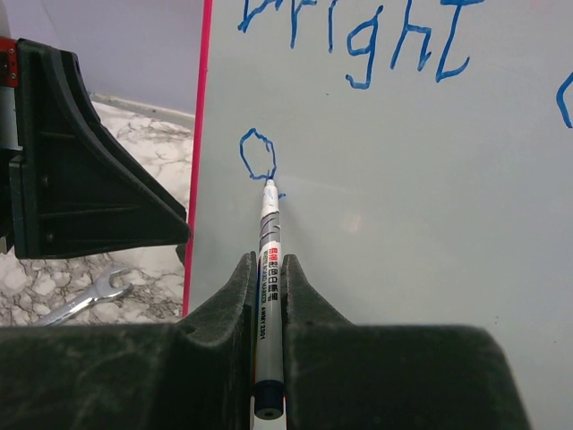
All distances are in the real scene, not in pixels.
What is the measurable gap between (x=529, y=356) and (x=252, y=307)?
144 millimetres

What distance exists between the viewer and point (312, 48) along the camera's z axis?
0.166 metres

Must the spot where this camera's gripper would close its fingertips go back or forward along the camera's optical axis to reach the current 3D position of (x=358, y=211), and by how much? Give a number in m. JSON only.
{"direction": "forward", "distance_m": 0.033}

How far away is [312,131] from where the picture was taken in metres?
0.180

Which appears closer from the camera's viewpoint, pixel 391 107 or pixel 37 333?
pixel 37 333

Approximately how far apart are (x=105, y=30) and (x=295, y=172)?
0.610 meters

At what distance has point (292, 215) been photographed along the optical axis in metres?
0.203

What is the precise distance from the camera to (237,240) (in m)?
0.230

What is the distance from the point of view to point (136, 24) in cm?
56.9

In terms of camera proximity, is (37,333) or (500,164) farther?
(500,164)

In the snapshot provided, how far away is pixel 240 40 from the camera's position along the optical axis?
18.3cm

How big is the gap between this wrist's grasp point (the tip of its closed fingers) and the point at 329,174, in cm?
6.0

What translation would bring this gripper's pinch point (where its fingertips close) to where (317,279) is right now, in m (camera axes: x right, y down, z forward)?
(0.022, 0.017, 0.060)

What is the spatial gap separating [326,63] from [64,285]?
421mm

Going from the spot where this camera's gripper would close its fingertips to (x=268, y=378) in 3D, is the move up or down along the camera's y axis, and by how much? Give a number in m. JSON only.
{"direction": "down", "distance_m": 0.021}

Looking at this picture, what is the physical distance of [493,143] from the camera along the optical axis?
143 mm

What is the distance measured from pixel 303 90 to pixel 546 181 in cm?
11.4

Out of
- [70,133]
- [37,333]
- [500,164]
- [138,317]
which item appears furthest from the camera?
[138,317]

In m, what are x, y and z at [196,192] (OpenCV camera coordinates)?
(-0.062, -0.017, 0.233)

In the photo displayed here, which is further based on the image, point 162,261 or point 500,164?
point 162,261

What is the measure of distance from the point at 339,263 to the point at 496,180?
88 millimetres

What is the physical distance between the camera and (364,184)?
0.175m

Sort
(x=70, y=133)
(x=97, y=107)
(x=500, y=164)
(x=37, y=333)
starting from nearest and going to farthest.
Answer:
1. (x=37, y=333)
2. (x=500, y=164)
3. (x=70, y=133)
4. (x=97, y=107)

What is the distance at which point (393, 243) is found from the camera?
17.8cm

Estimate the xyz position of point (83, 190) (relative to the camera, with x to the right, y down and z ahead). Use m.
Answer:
(-0.108, -0.014, 0.182)

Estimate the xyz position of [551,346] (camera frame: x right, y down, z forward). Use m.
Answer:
(0.119, 0.058, 0.157)

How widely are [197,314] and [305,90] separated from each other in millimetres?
127
